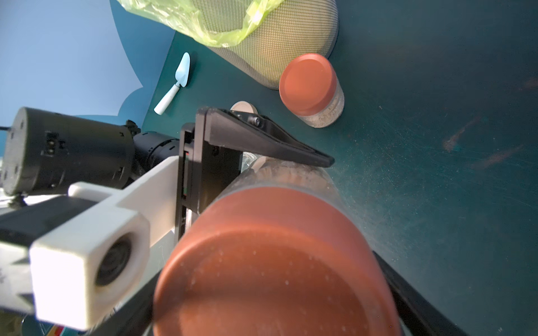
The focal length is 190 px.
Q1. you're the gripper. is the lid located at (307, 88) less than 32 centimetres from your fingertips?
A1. yes

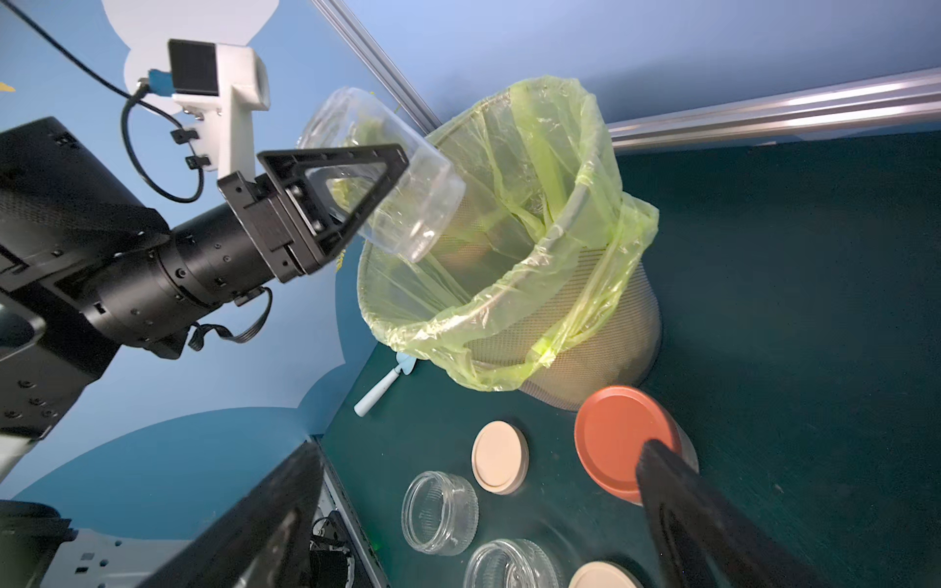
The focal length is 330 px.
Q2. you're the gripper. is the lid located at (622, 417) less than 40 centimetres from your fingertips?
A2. yes

